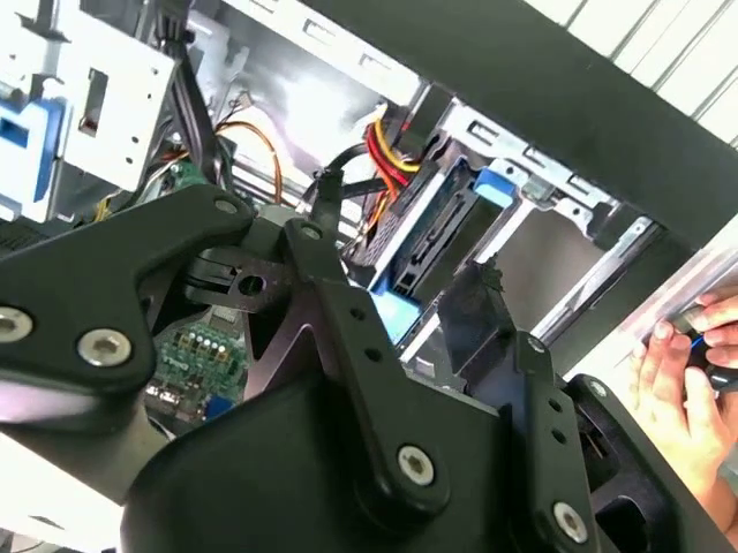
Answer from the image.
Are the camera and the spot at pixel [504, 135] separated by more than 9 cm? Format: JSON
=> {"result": true}
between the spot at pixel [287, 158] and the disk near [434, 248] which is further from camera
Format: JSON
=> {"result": "spot at pixel [287, 158]"}
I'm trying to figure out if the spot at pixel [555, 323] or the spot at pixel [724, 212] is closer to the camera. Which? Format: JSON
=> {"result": "spot at pixel [724, 212]"}
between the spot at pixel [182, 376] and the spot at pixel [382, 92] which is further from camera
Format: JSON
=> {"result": "spot at pixel [182, 376]"}
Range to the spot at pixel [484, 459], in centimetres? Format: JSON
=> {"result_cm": 7.9}
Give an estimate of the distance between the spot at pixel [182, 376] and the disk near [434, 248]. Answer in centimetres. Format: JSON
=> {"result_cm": 34.0}
